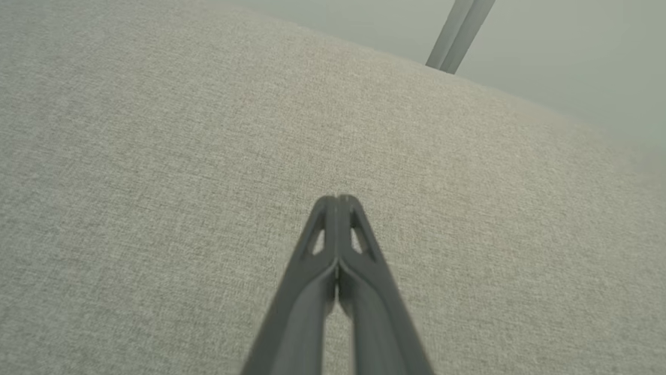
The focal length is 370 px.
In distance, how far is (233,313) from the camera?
0.493 ft

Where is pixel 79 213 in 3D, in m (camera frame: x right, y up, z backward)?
(-0.112, -0.012, -0.158)

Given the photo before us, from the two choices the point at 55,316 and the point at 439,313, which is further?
the point at 439,313

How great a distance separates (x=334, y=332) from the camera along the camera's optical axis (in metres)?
0.16

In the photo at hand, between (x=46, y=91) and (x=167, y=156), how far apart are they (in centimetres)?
8.6

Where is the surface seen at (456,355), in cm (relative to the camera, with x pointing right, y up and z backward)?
(5.6, -7.6, -16.6)

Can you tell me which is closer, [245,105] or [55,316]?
[55,316]

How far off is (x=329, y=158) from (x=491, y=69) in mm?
622

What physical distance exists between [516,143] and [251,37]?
0.24 meters

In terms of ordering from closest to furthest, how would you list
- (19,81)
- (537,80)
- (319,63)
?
(19,81) → (319,63) → (537,80)

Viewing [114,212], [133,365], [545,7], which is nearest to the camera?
[133,365]

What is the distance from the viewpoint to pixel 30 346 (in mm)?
123

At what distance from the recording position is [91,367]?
0.411ft

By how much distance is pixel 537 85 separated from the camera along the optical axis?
73.7cm

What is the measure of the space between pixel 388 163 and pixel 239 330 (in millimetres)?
141

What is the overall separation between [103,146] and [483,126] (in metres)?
0.28

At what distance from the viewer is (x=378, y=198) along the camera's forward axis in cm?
21.6

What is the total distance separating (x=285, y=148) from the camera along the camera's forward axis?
0.22 m

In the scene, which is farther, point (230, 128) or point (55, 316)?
point (230, 128)

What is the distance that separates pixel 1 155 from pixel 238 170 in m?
0.11

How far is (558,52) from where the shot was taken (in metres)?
0.68

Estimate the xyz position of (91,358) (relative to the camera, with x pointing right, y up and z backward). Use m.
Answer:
(-0.086, -0.061, -0.127)

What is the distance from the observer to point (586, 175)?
0.31 meters
